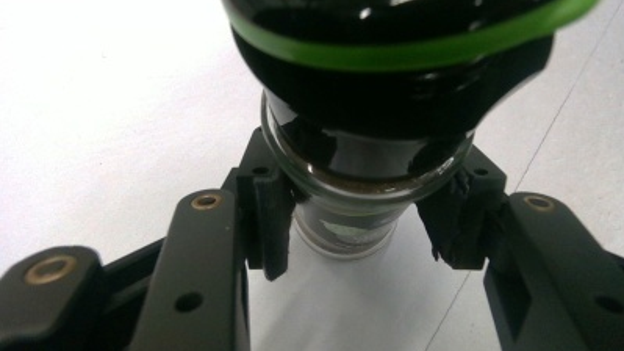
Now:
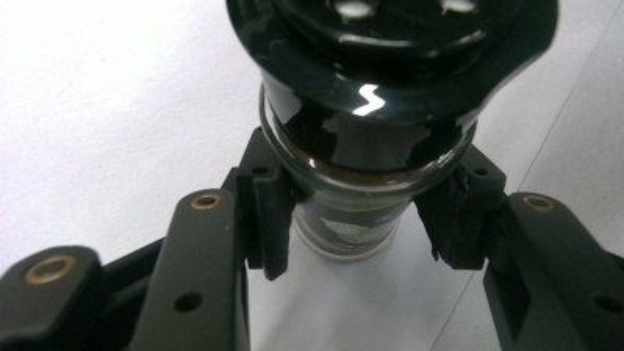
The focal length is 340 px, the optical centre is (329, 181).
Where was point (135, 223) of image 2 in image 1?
[136, 220]
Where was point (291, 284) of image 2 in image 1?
[291, 282]
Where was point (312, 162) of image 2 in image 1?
[310, 168]
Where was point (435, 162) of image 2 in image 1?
[435, 169]
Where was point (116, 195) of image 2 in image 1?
[117, 192]
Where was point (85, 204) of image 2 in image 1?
[86, 201]
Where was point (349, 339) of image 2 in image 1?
[348, 335]
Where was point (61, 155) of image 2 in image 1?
[62, 152]
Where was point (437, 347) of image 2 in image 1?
[433, 343]
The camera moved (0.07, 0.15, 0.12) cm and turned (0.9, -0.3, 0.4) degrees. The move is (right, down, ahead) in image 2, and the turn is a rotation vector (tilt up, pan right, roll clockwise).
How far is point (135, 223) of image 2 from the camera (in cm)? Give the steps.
In image 1: (136, 220)
Lens distortion: small
Without the rotation = (136, 220) rotated by (-0.9, 0.3, -0.4) degrees = (138, 227)
Disparity in y = 227 - 223 = 4 px, too small to triangulate
Depth ≈ 13.4 cm
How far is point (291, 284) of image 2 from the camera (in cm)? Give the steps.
In image 1: (291, 282)
Lens distortion: small
Without the rotation = (291, 282) rotated by (-0.9, 0.3, -0.4) degrees = (293, 288)
Disparity in y = 288 - 284 = 4 px, too small to triangulate
Depth ≈ 12.6 cm
